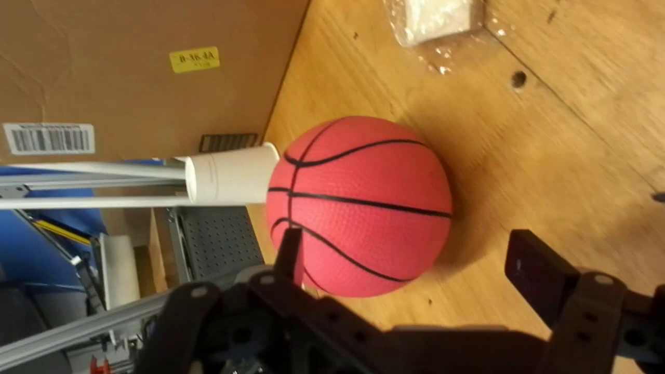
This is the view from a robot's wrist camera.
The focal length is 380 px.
What's the ball's width?
A: 68 mm
B: 112 mm
Answer: B
